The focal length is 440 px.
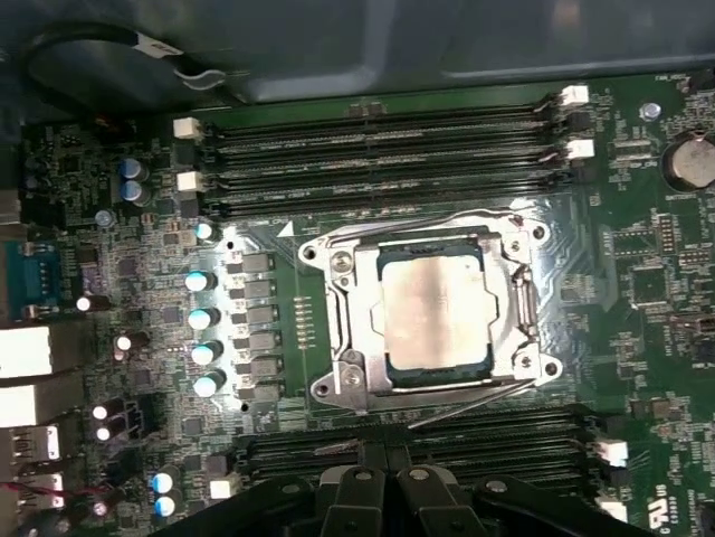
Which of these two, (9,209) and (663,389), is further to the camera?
(663,389)

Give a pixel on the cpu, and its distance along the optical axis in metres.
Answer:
(435, 313), 0.175 metres

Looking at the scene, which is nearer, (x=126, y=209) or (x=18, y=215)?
(x=18, y=215)

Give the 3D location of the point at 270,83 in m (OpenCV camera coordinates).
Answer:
(-0.034, -0.076, 0.175)

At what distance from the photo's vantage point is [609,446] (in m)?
0.165

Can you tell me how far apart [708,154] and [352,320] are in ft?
0.528

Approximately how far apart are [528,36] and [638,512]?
194 millimetres

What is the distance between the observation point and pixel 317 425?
18.2 cm

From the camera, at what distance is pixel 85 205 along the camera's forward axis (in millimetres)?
182

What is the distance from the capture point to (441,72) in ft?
0.569

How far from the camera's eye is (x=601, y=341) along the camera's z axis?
0.604 ft

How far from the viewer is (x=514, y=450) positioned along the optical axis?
18.0 centimetres

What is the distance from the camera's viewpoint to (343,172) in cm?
18.0

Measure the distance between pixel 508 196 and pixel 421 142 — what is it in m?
0.042

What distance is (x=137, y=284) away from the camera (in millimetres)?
181

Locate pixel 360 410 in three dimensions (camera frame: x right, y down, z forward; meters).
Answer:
(0.001, 0.056, 0.181)

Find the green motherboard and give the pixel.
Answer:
[659, 280]

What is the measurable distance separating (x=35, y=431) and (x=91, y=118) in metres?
0.119
